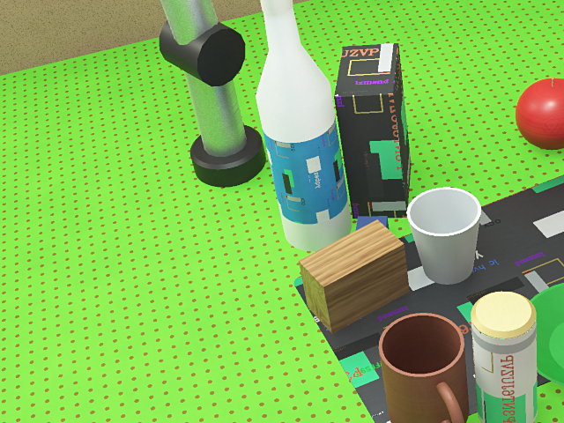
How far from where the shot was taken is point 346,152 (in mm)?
1158

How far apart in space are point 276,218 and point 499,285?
273 millimetres

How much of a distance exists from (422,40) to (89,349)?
63.9 centimetres

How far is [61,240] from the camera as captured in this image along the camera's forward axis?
1.274 meters

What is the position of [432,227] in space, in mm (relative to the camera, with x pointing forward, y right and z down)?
(1135, 156, 17)

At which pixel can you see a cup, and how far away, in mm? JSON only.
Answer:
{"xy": [445, 217], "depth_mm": 1131}

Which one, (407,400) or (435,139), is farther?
(435,139)

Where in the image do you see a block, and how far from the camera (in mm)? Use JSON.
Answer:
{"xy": [354, 276], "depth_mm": 1064}

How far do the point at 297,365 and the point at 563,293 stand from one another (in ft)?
0.880

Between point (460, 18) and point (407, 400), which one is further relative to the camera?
point (460, 18)

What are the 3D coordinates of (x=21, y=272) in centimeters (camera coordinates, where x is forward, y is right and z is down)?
(124.1, -29.6, 7.0)

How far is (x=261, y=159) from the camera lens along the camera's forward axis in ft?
4.269

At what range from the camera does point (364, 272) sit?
1.069 m

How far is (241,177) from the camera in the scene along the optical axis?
128.8 centimetres

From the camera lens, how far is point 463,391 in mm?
957

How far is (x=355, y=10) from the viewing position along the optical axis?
61.43 inches

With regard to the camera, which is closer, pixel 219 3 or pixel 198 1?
pixel 198 1

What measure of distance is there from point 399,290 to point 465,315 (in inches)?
2.85

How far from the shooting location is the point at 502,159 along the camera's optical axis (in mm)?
1258
